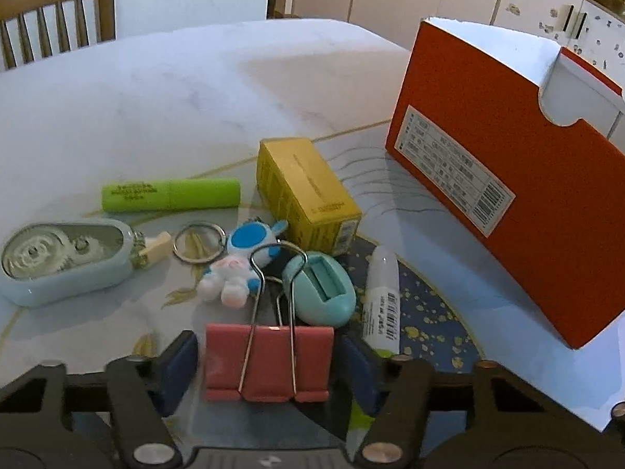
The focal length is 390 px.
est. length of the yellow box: 3.1 inches
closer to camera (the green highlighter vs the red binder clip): The red binder clip
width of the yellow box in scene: 1.6 inches
